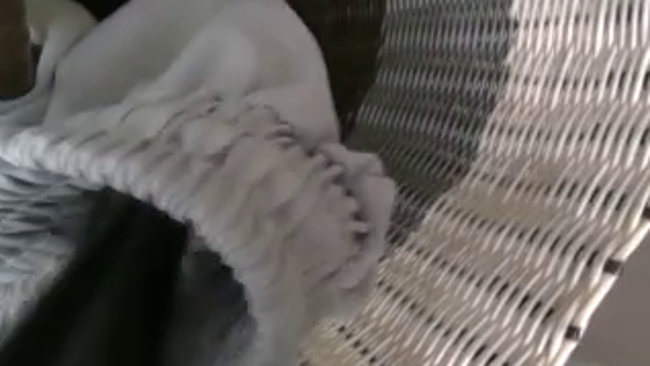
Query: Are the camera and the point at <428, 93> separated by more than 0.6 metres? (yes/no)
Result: no
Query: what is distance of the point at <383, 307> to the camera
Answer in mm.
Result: 380 millimetres
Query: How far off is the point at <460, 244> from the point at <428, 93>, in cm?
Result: 15.0 centimetres
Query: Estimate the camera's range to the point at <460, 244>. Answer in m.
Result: 0.377 metres
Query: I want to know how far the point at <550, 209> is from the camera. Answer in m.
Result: 0.342 metres
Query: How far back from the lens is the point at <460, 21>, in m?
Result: 0.463 metres
